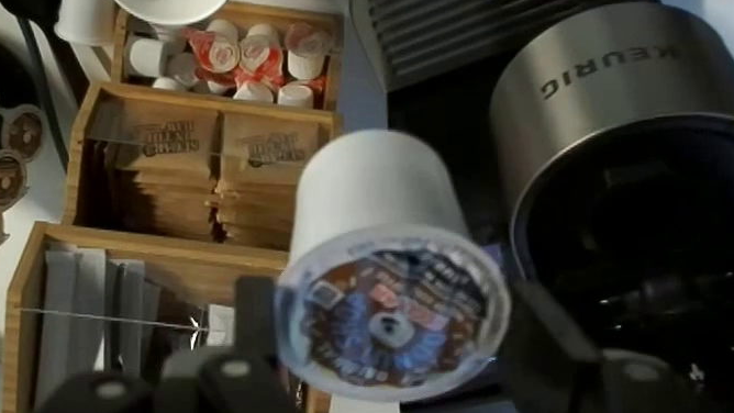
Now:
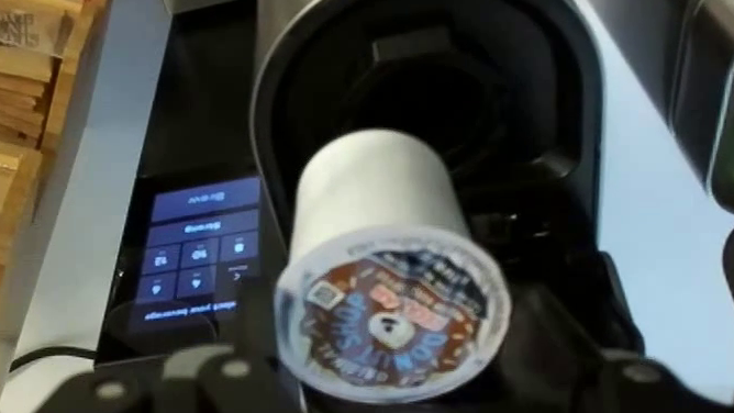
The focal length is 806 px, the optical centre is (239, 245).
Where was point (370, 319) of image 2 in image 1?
moved
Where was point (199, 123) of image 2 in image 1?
hidden
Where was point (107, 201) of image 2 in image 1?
hidden
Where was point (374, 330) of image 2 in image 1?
moved
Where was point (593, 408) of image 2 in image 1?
on the gripper
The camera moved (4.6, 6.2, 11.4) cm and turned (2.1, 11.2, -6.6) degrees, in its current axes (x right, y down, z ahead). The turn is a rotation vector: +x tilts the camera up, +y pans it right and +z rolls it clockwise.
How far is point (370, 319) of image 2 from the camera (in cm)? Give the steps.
In image 1: it moved, so can't triangulate
Estimated depth ~ 16.0 cm
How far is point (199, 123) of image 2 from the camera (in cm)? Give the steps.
In image 1: hidden, so can't triangulate
Estimated depth ~ 43.6 cm
